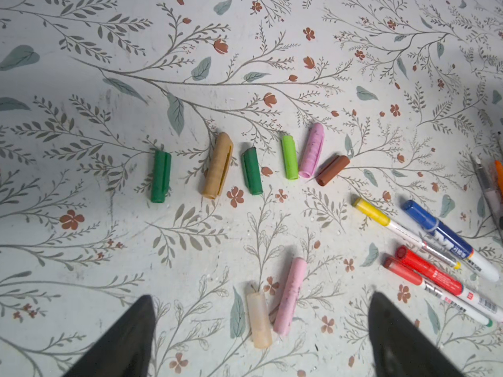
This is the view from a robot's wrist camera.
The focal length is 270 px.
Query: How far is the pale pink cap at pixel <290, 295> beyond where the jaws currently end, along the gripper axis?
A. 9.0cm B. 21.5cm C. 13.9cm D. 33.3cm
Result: A. 9.0cm
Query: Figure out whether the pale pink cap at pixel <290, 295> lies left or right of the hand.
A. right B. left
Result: A. right
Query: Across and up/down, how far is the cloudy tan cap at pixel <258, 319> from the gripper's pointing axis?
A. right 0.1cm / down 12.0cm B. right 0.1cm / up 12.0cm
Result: A. right 0.1cm / down 12.0cm
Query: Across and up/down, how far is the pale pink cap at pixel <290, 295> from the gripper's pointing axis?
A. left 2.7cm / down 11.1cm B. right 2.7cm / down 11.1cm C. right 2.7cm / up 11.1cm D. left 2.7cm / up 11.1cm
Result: B. right 2.7cm / down 11.1cm
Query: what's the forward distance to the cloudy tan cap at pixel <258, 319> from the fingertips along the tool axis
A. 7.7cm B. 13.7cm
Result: A. 7.7cm
